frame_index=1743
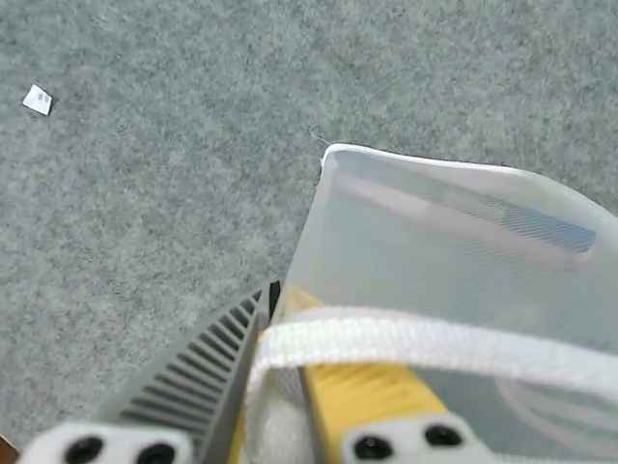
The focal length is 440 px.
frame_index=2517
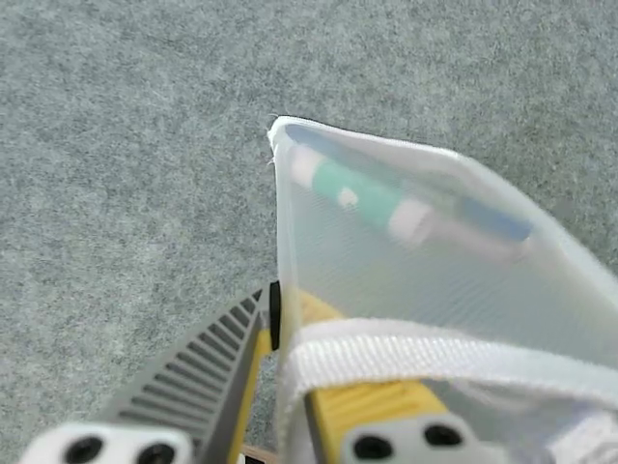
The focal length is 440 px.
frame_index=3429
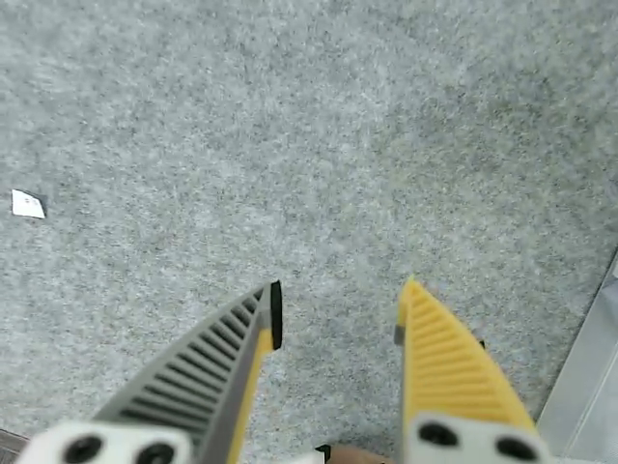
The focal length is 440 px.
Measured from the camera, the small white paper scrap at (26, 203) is 8.0 in away.
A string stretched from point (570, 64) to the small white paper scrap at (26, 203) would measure 9.6 in.
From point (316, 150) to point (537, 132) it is 3.8 in.
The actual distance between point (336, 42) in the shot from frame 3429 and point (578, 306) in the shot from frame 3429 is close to 7.2 in.
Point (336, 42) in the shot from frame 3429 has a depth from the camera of 6.8 in.
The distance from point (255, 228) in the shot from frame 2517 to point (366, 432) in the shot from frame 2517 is 8.4 in.
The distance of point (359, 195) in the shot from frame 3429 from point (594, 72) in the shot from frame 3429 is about 4.2 in.
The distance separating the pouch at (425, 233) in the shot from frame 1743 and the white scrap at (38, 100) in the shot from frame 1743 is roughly 8.6 in.
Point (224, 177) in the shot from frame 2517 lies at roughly 10.8 in from the camera.
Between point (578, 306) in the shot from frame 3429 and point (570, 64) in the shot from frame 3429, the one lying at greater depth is point (578, 306) in the shot from frame 3429.
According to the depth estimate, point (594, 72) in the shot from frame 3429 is 7.1 in from the camera.
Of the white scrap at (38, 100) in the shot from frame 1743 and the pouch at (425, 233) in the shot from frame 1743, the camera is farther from the white scrap.
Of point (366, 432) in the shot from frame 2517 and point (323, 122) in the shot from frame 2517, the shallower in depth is point (366, 432) in the shot from frame 2517.
